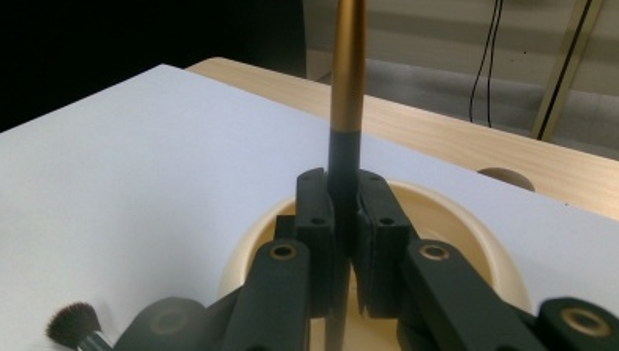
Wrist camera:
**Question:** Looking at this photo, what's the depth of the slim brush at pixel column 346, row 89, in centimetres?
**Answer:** 8.2 centimetres

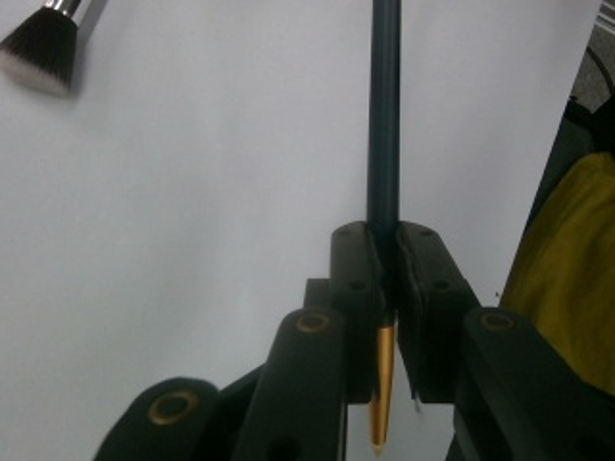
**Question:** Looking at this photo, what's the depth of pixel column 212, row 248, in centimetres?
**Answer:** 17.6 centimetres

